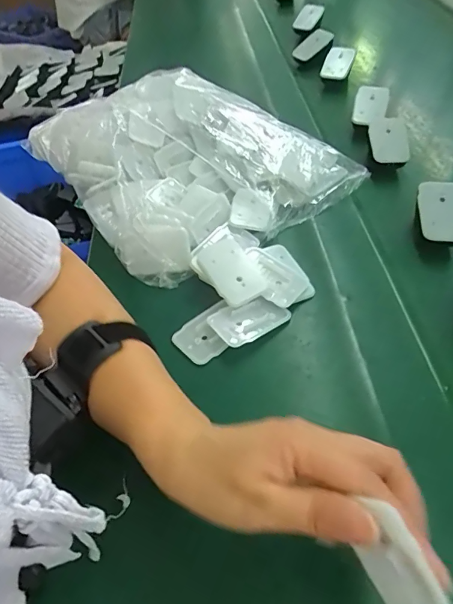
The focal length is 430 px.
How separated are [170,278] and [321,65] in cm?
44.7

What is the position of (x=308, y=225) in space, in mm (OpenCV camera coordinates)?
(88, -82, 463)

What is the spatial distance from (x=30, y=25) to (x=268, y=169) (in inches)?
77.09

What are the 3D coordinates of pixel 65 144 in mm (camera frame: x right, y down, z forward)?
(-190, -186, 511)

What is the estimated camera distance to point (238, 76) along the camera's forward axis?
0.790 metres

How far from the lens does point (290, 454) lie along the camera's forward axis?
20.8 centimetres

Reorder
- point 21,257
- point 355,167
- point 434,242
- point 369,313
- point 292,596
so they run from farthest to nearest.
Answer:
point 369,313, point 355,167, point 434,242, point 21,257, point 292,596

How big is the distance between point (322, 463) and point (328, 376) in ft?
0.463

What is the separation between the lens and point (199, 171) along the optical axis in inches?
20.28

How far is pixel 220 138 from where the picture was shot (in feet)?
1.606

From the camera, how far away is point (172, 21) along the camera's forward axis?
3.672 ft

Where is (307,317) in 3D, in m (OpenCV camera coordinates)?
(0.072, 0.014, 0.387)

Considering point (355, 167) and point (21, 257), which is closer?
point (21, 257)

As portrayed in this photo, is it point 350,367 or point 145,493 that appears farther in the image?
point 350,367

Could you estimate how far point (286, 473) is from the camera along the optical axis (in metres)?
0.208

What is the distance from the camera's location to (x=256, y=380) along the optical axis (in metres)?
0.354

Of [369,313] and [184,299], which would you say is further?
[369,313]

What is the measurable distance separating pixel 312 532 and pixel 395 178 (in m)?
0.424

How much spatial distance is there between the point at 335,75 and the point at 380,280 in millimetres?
351

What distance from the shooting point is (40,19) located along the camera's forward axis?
1840 mm

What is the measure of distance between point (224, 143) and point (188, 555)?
1.313 ft

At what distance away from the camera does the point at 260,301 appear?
0.388 metres

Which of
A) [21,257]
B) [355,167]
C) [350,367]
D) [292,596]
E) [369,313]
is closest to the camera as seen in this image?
[292,596]
